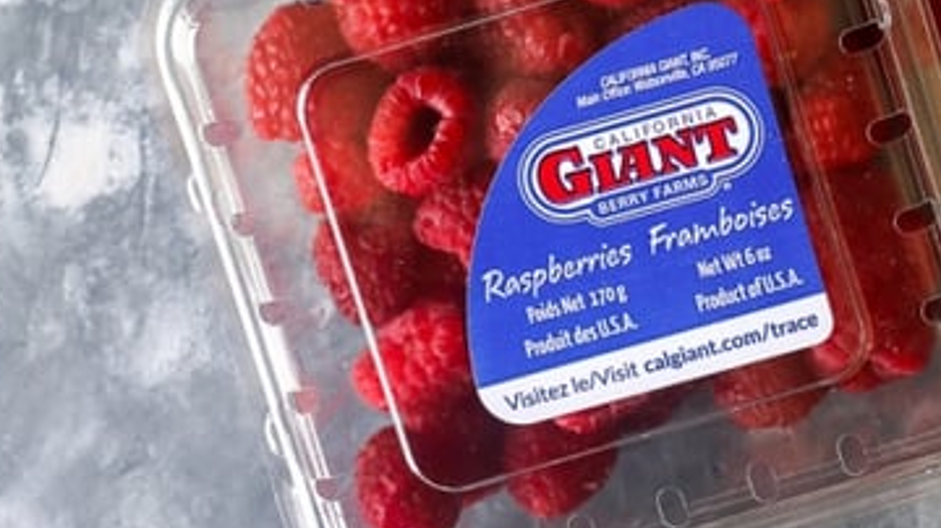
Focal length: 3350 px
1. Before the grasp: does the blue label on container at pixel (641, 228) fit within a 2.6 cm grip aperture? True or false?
false
